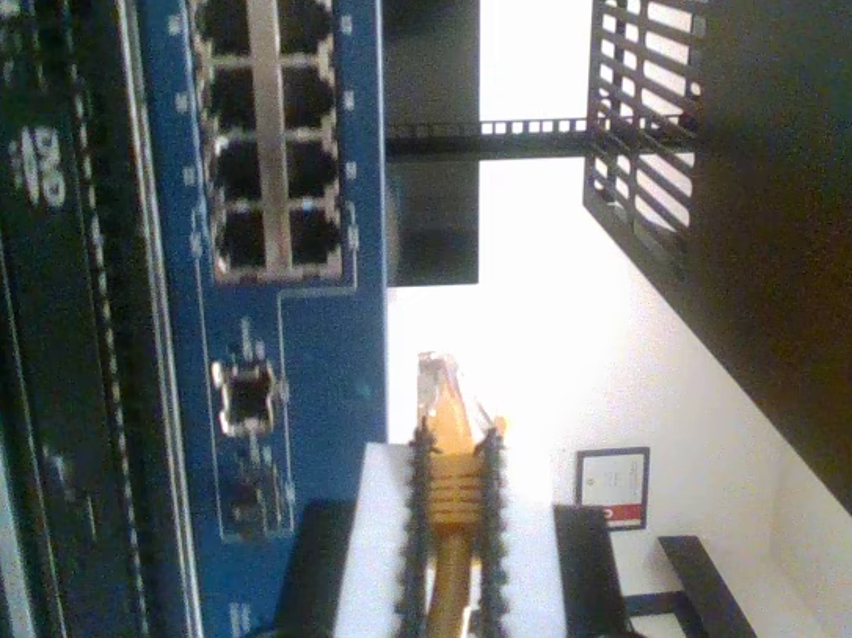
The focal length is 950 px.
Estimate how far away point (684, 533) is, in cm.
347.1
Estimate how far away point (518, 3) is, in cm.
264.0
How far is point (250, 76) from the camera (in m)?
0.183
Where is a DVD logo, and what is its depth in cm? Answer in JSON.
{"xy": [40, 143], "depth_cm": 17.0}
